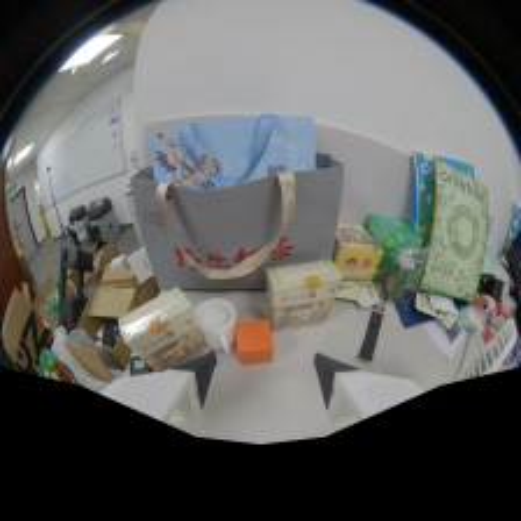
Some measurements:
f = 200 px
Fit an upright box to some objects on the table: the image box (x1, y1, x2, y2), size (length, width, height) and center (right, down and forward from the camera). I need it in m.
1. orange cube: [237, 319, 274, 365]; [0.050, 0.047, 0.052]; [-0.007, 0.126, 0.281] m
2. beige cardboard box: [267, 260, 342, 330]; [0.100, 0.041, 0.115]; [0.060, 0.065, 0.305] m

